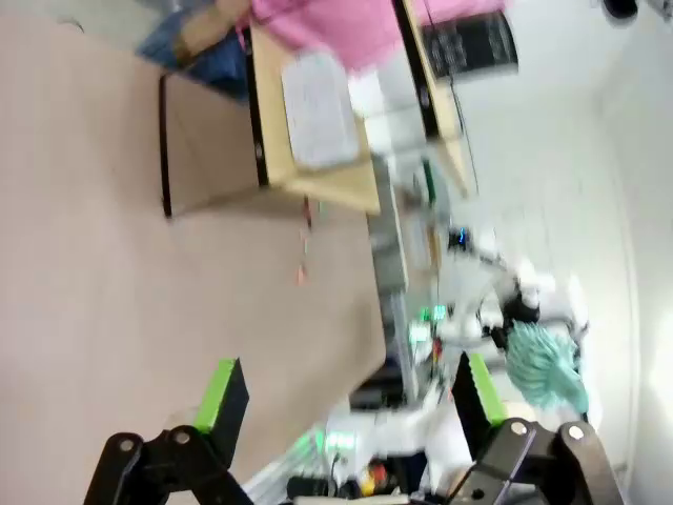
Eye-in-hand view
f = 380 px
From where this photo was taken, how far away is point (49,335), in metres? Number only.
0.277
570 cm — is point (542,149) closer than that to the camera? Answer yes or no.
Yes.
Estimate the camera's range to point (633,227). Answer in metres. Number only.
2.791
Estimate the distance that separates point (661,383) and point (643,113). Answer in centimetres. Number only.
225.6
